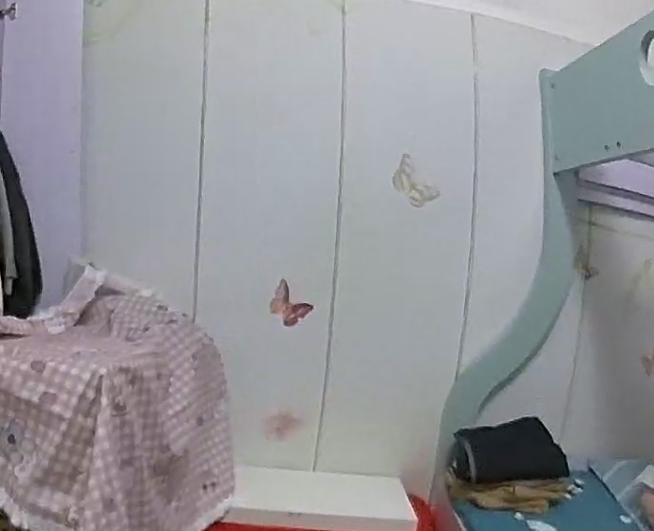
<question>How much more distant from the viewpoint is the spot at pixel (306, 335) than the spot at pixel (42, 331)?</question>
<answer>Around 0.38 m</answer>
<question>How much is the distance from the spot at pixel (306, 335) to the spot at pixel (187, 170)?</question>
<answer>Around 0.60 m</answer>
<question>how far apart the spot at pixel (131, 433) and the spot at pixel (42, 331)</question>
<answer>Around 0.52 m</answer>
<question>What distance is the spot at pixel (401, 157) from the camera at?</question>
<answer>Around 1.74 m</answer>
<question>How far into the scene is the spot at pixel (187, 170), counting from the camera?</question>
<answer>Around 1.70 m</answer>
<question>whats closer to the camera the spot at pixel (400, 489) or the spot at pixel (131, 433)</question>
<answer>The spot at pixel (131, 433)</answer>
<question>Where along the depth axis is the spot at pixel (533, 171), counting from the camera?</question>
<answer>Around 1.75 m</answer>
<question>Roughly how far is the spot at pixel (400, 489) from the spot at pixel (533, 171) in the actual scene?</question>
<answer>Around 1.05 m</answer>
